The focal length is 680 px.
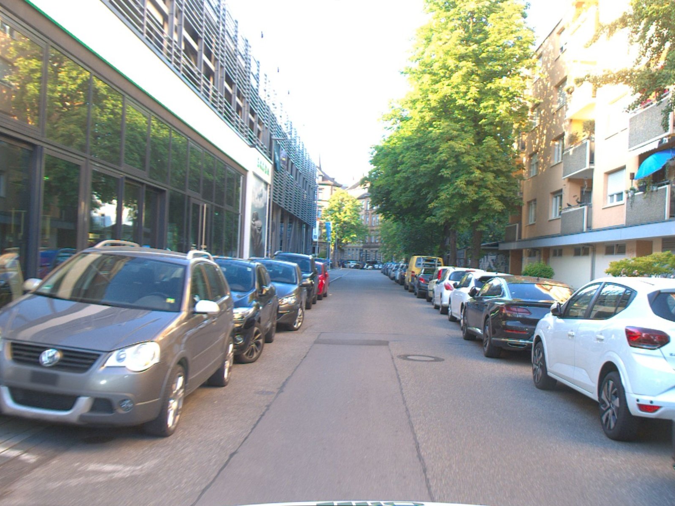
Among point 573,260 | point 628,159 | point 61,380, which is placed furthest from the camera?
point 573,260

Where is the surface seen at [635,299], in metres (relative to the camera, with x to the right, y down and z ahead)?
(2.97, 0.44, 6.78)

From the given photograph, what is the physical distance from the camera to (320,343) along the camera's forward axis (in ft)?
42.9

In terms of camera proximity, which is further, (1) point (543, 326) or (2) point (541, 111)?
(2) point (541, 111)

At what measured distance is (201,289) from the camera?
6.92 meters

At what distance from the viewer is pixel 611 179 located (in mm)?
28426

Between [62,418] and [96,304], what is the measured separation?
1.29 m

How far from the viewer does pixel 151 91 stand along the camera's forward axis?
15.6 m

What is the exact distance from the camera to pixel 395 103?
34.1m

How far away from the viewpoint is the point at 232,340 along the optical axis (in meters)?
8.25

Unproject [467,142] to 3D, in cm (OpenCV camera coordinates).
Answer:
(607, -494, 3183)

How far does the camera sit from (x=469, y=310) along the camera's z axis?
14.8 m

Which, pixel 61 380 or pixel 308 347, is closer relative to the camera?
pixel 61 380

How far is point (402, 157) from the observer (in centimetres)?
3661

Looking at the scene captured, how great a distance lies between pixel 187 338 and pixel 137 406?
0.92 metres

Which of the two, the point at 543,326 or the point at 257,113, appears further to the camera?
the point at 257,113

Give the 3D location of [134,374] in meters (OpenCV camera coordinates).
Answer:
(-1.54, 0.88, 5.16)

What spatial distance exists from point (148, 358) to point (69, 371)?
24.3 inches

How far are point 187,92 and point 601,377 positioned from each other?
14515 mm

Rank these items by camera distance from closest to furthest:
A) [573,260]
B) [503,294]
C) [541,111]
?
[503,294] → [573,260] → [541,111]

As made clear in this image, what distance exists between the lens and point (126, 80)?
14224mm

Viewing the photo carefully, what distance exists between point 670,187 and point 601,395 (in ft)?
67.6

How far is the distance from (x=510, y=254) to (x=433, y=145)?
16125mm
